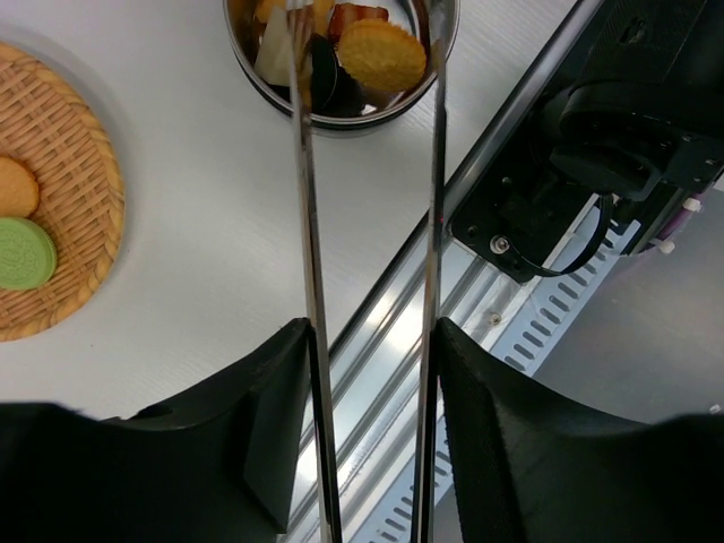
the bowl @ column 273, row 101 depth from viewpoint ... 236 millimeters
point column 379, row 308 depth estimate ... 306 millimeters
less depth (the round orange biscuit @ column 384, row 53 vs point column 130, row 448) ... point column 130, row 448
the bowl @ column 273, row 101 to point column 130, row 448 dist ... 221 millimeters
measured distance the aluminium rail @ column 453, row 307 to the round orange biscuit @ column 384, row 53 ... 168 millimeters
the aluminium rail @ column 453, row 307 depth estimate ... 310 millimeters
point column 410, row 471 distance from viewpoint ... 327 millimeters
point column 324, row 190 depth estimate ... 290 millimeters
